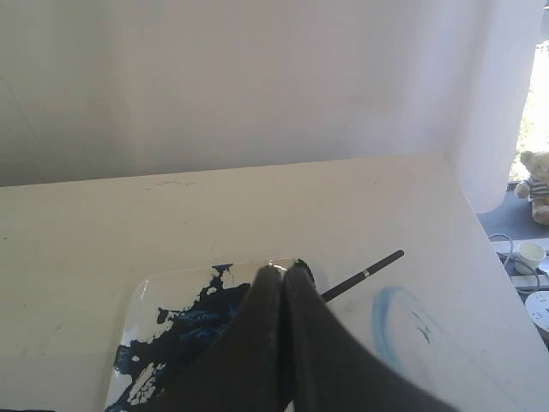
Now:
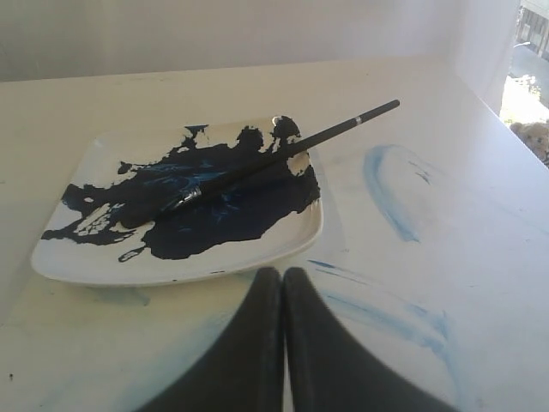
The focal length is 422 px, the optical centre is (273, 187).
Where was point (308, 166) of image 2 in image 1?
hidden
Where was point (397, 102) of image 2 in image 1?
[401, 252]
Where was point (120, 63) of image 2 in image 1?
[146, 155]
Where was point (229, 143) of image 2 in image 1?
[251, 283]
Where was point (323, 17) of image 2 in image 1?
[334, 115]
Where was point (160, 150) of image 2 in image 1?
[192, 293]
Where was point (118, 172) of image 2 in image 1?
[157, 321]
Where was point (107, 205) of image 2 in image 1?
[152, 365]
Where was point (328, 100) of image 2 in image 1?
[339, 219]
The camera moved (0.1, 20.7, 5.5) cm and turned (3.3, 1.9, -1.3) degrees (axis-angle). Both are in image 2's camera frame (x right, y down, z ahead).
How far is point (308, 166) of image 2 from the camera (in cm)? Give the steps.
Same point in image 1: hidden, so can't triangulate
Depth by eye ~ 42.2 cm
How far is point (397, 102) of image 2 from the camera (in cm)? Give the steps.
Same point in image 1: (401, 252)
Lens distortion: small
Corrected for the turn = (401, 252) rotated by (-3.3, -1.9, 1.3) degrees = (385, 279)
Parallax in y = 279 - 102 = 177 px
Pixels from centre = 279 - 187 = 92 px
Depth = (focal length * move down - pixels from centre * move ahead) / parallax = (422 * 20.7 - 92 * 5.5) / 177 = (8735.4 - 506) / 177 = 8229.4 / 177 = 46.5 cm
